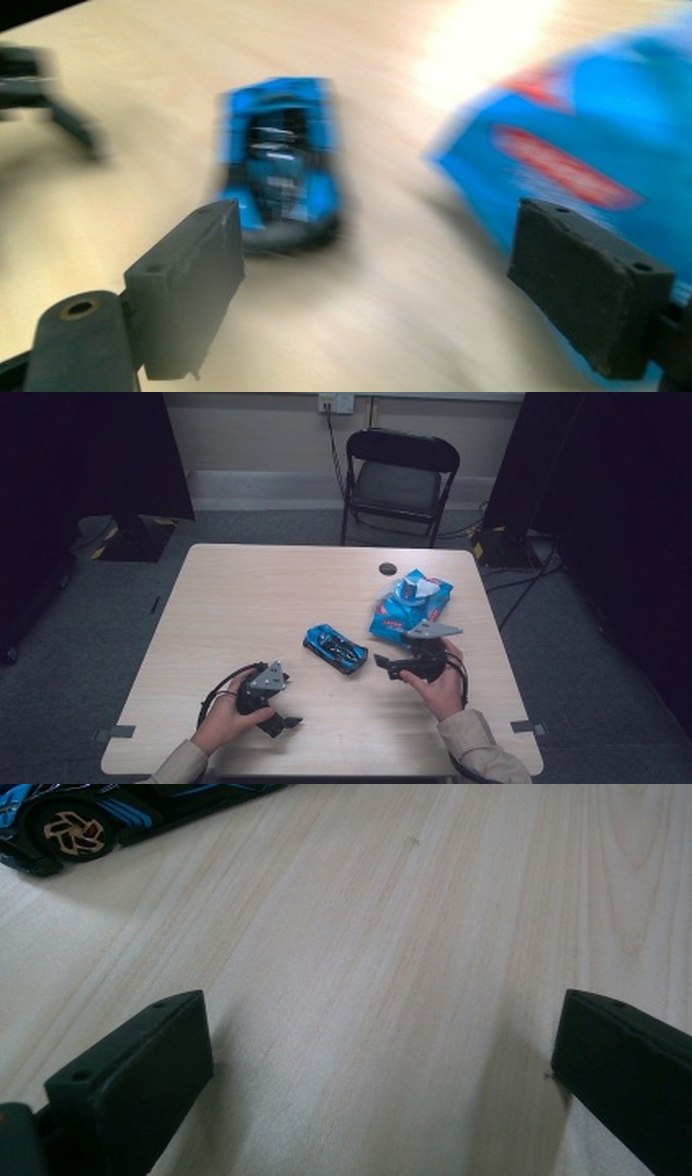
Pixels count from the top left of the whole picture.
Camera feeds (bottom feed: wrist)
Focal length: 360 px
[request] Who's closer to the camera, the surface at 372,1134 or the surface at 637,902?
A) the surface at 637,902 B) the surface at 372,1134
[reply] B
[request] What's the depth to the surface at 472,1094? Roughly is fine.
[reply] 4 in
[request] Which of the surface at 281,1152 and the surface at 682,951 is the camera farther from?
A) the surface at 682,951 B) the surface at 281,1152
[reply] A
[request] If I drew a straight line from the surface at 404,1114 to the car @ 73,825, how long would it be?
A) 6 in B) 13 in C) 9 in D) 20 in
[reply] A
